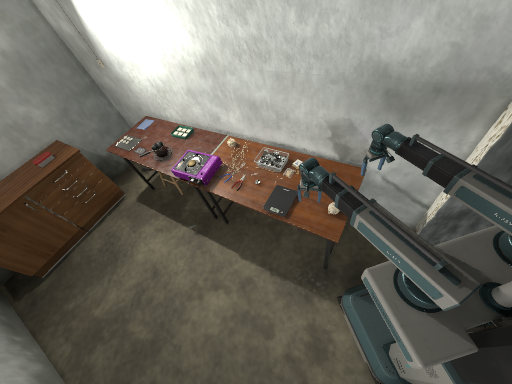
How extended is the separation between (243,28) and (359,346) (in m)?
2.08

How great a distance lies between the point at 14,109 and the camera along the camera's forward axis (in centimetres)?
216.8

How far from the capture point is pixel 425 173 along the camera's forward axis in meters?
0.82

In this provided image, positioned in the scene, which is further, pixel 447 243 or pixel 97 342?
pixel 97 342

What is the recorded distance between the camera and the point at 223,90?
1.70 meters

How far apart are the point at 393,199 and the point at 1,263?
3.45 meters

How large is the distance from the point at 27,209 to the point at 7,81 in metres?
1.20

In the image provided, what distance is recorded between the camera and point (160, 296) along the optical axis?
6.752ft

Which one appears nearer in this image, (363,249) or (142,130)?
(363,249)

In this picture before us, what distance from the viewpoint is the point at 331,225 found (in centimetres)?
134.7

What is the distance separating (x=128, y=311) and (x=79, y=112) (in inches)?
90.02

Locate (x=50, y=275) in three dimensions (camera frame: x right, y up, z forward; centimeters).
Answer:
(-224.5, -91.2, 244.0)

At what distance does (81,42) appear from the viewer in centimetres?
216.8

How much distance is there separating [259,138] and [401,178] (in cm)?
109.9

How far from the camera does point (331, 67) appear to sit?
1.17m

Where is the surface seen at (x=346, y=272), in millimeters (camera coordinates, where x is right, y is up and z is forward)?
(755, -671, 1863)

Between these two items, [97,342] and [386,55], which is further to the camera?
[97,342]

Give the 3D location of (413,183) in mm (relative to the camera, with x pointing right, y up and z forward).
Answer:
(1037, 56, 1471)

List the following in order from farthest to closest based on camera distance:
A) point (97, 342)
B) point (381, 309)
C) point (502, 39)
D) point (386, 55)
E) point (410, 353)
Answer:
1. point (97, 342)
2. point (386, 55)
3. point (502, 39)
4. point (381, 309)
5. point (410, 353)

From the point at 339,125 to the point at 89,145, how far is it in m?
2.97

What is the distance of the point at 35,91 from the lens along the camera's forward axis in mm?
2253

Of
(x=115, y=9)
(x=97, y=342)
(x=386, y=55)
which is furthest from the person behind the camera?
(x=97, y=342)

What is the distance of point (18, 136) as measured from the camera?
2.25 meters
